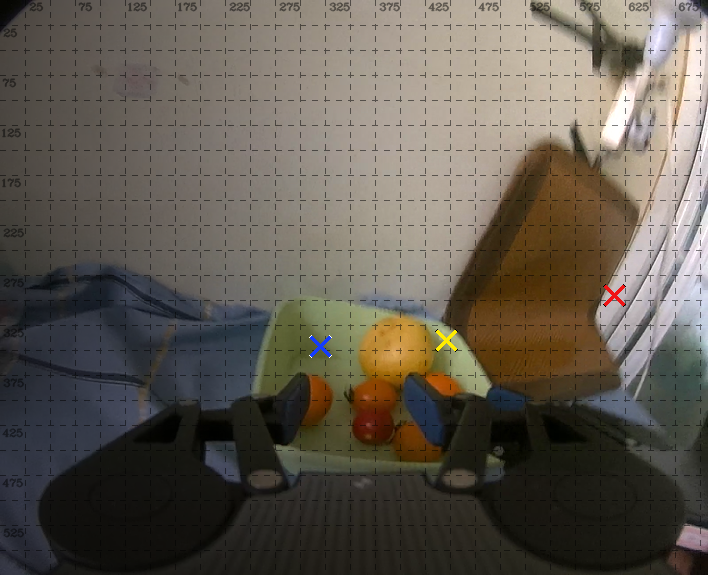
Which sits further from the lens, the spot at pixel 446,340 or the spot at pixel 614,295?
The spot at pixel 614,295
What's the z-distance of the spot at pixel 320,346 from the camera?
30.9cm
